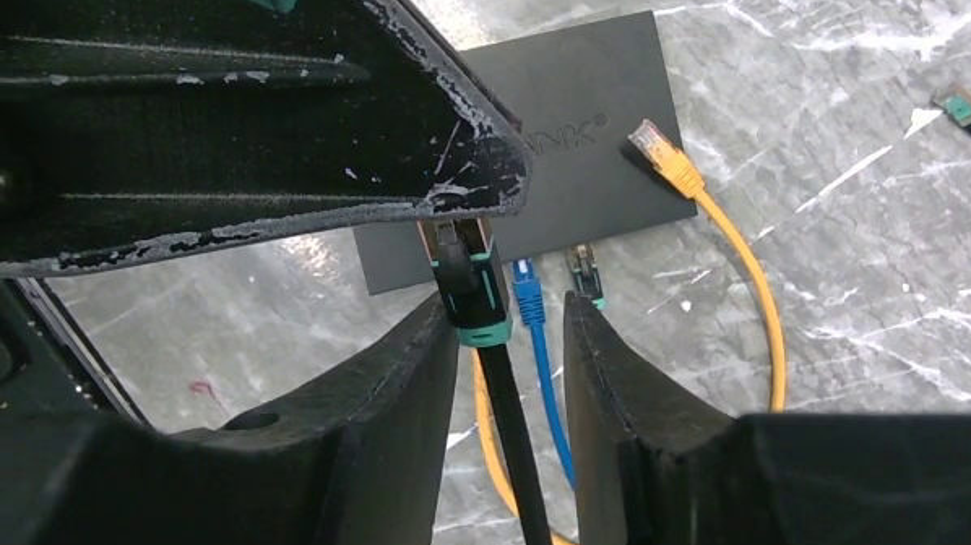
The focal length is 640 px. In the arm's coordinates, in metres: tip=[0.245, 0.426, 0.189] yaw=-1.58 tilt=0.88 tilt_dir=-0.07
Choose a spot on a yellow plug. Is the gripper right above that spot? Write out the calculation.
Yellow plug: pixel (669, 159)
Where the gripper would land: (508, 307)
Error right in the picture ≈ 0.075 m
Error up in the picture ≈ 0.050 m
Picture right, in the arm's axes = (cos(yaw), sin(yaw)) = (cos(-1.58), sin(-1.58)) = (-0.009, -1.000)
Picture up, in the arm's axes = (-sin(yaw), cos(yaw)) = (1.000, -0.009)
Move = error right · picture right + error up · picture up = 0.075 · (-0.009, -1.000) + 0.050 · (1.000, -0.009) = (0.049, -0.075) m
Target = tip + move = (0.245, 0.426) + (0.049, -0.075) = (0.294, 0.351) m
Length of the move = √(0.049² + (-0.075)²) = 0.090 m
Lined up (within 0.02 m)? 0.090 ≥ 0.02, so no
